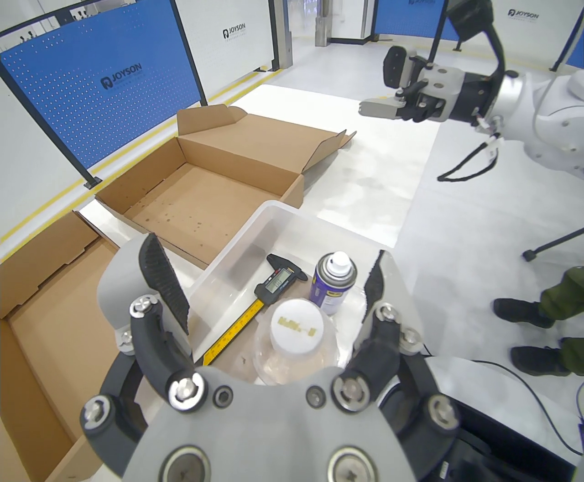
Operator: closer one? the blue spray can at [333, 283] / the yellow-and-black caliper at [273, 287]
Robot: the blue spray can
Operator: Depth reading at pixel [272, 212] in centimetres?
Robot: 30.2 cm
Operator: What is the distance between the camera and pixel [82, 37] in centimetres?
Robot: 139.3 cm
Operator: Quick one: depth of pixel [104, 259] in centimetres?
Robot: 37.8 cm
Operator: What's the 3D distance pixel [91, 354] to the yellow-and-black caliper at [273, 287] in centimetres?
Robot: 27.1 cm
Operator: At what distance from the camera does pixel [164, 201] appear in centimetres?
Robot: 45.3 cm
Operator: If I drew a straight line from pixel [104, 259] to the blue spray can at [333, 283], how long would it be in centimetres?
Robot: 39.7 cm
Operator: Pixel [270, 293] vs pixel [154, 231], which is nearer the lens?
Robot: pixel [270, 293]
